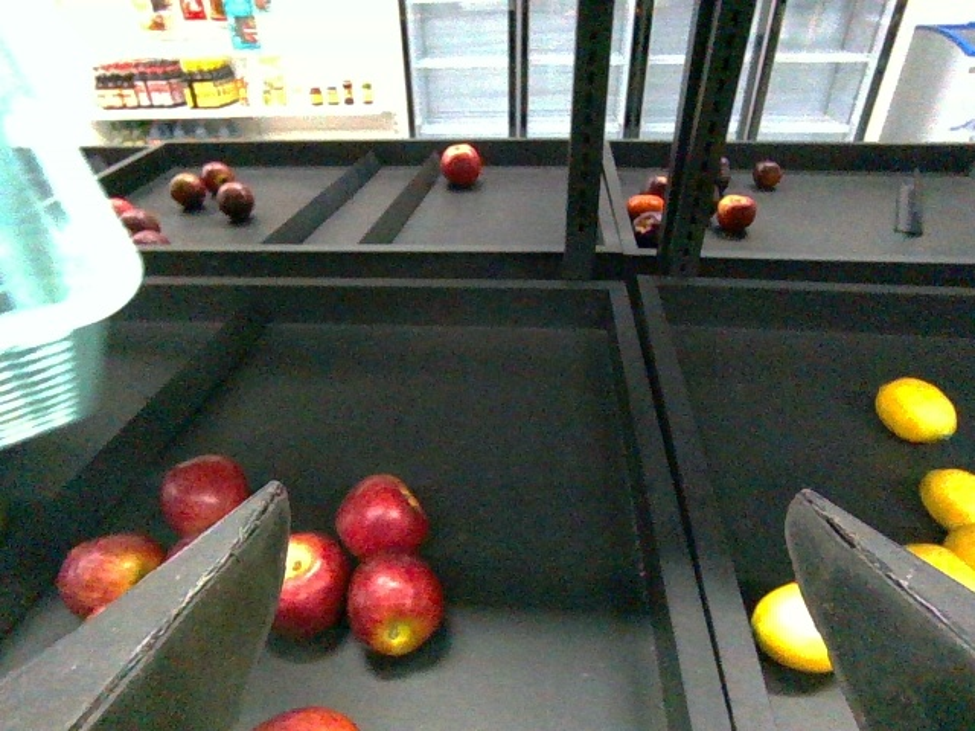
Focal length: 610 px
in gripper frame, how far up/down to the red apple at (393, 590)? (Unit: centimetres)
The gripper should go 32.1 cm down.
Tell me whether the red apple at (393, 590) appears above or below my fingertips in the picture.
The red apple at (393, 590) appears below the fingertips in the picture.
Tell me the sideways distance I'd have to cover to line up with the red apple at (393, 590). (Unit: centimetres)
It's 8.3 cm to the left.
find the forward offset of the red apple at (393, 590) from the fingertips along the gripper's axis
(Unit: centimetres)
Roughly 25.4 cm.
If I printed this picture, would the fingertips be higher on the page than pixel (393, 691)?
Yes.
